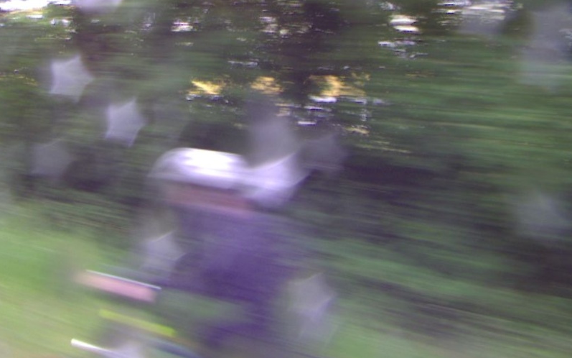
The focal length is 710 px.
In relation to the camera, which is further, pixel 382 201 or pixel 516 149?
pixel 382 201

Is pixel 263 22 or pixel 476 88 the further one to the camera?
pixel 263 22

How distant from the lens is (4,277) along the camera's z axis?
7.14 m

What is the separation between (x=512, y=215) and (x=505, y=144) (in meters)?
0.84

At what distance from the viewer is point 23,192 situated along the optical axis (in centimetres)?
1103

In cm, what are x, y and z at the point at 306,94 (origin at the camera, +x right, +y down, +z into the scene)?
(32, -140, 1242)

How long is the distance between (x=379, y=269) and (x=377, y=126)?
1656 millimetres

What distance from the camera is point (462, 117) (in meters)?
8.24

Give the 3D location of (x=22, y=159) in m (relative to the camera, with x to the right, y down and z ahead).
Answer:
(-4.30, -0.31, 11.08)

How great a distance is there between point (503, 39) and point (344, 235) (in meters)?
2.84

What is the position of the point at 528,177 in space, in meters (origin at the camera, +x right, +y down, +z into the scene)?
(2.27, -0.02, 7.24)

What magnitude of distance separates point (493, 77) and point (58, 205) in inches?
249

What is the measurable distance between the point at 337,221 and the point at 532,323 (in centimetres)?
299

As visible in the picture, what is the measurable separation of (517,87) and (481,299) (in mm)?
2268

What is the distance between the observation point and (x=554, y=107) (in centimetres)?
807

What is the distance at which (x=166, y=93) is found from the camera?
28.6 ft

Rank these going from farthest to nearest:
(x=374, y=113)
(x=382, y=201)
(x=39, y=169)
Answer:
(x=39, y=169) → (x=382, y=201) → (x=374, y=113)

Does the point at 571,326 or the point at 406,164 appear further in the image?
the point at 406,164

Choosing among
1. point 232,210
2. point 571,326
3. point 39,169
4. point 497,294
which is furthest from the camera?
point 39,169

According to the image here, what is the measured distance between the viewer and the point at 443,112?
8132mm

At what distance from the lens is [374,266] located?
8034 millimetres

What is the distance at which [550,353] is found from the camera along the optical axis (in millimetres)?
7589

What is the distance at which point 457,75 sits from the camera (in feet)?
27.9
